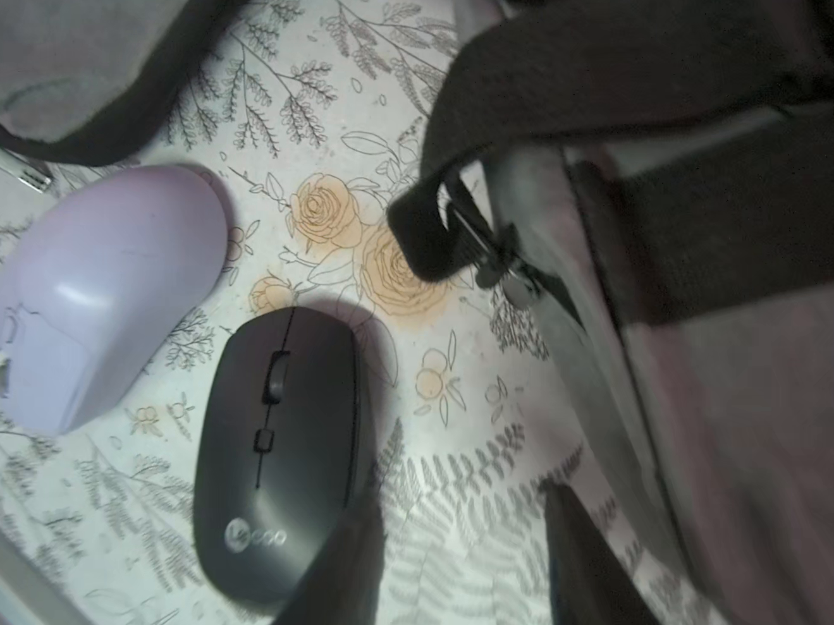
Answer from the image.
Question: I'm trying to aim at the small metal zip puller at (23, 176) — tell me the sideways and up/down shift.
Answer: 0.201 meters to the left; 0.040 meters up

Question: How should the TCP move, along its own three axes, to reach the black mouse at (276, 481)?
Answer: 0.060 meters to the left; 0.027 meters down; 0.031 meters forward

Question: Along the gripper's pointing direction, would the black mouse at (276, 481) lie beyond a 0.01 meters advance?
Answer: Yep

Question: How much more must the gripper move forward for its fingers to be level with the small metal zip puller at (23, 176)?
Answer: 0.128 meters

